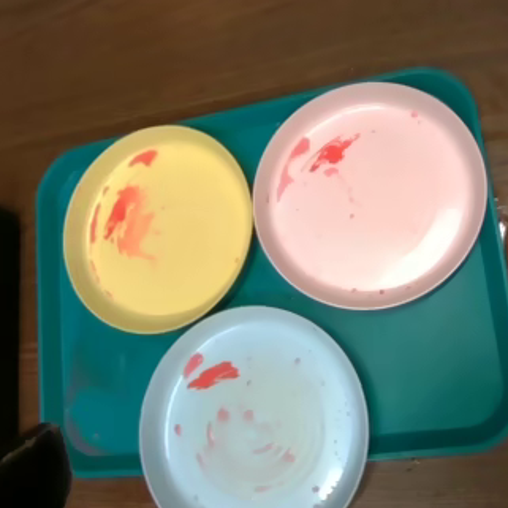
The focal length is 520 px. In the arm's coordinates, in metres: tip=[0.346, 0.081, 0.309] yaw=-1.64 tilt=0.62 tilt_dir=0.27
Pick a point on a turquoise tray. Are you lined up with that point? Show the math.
Turquoise tray: at (443, 369)
Where the gripper would land if lowered vertically: (406, 368)
Error right in the image ≈ 0.028 m
Error up in the image ≈ -0.001 m
Image right, in the arm's axes = (cos(yaw), sin(yaw)) = (cos(-1.64), sin(-1.64)) = (-0.069, -0.998)
Image up, in the arm's axes = (-sin(yaw), cos(yaw)) = (0.998, -0.069)
Move = error right * image right + error up * image up = 0.028 * (-0.069, -0.998) + (-0.001) * (0.998, -0.069) = (-0.003, -0.028) m
Goal = tip + move = (0.346, 0.081) + (-0.003, -0.028) = (0.343, 0.053) m
Distance to move = sqrt((-0.003)^2 + (-0.028)^2) = 0.028 m
Lined up (within 0.02 m)? 0.028 >= 0.02, so no
